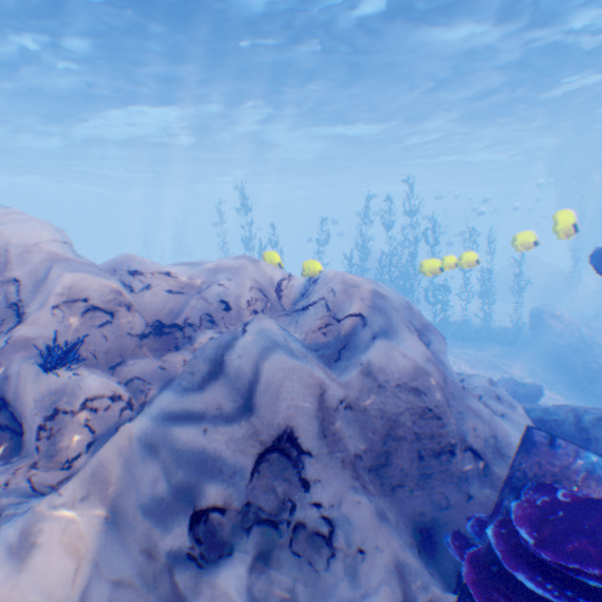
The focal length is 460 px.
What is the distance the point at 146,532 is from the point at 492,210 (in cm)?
3397

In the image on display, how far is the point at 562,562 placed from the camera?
332cm

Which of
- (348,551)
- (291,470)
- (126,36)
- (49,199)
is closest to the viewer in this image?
(348,551)

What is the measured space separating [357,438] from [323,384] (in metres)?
0.77

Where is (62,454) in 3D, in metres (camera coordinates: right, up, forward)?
(-2.66, -1.70, 5.07)

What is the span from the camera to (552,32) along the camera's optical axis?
1750 centimetres

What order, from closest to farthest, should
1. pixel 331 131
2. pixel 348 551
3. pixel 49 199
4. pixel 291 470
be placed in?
pixel 348 551, pixel 291 470, pixel 331 131, pixel 49 199

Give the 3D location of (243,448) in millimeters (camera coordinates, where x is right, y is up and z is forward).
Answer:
(-519, -1319, 4083)

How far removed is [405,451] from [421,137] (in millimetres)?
32375

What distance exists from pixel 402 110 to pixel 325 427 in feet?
86.5

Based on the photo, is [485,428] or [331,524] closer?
[331,524]

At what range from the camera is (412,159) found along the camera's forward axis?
4143 centimetres

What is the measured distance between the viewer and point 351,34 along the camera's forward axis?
17.5 m

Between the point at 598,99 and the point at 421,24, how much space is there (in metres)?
14.9

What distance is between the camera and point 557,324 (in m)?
22.0

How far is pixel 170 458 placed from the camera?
3.74m

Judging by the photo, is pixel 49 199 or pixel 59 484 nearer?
pixel 59 484

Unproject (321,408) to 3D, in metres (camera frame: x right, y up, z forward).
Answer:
(0.21, -1.09, 4.64)

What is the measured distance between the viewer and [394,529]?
4624 millimetres

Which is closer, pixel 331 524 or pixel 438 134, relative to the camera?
pixel 331 524

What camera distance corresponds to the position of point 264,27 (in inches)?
663

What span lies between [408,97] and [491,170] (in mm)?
27235

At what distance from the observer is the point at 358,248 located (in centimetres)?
2457
